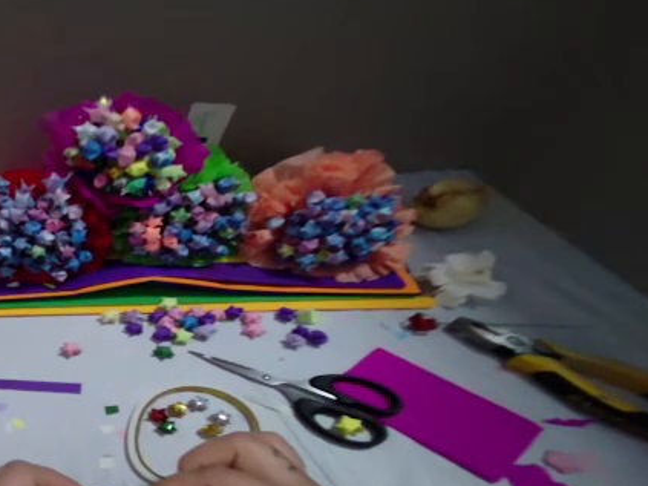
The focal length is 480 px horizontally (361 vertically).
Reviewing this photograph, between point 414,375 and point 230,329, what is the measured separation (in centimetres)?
12.5

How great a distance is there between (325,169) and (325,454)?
10.20 inches

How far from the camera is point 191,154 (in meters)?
0.375

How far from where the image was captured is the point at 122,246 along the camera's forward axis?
14.71 inches

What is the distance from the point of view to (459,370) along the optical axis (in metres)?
0.406

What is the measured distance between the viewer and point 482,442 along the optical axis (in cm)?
35.5

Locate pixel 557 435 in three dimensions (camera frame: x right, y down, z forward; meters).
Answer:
(0.136, 0.160, 0.381)

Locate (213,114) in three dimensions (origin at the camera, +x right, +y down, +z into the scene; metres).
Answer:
(-0.096, -0.156, 0.498)

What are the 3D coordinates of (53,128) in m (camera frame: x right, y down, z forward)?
(-0.176, -0.119, 0.341)

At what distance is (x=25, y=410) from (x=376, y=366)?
24.5 centimetres

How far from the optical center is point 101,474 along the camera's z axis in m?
0.238

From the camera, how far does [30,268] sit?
1.077ft

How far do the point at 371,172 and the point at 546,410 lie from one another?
0.239m

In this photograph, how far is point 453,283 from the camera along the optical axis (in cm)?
46.6

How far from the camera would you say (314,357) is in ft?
1.227

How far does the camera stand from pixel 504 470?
343 millimetres
